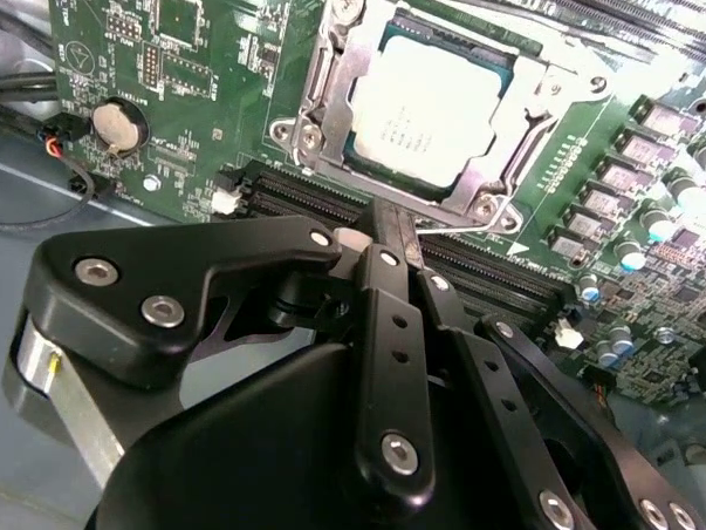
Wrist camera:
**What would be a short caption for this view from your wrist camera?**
Robot gripper over a computer motherboard

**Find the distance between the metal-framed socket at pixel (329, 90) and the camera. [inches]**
6.3 inches.

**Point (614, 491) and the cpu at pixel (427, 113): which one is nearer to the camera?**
Point (614, 491).

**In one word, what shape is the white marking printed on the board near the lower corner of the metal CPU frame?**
Triangle

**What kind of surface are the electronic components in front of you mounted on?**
A green circuit board

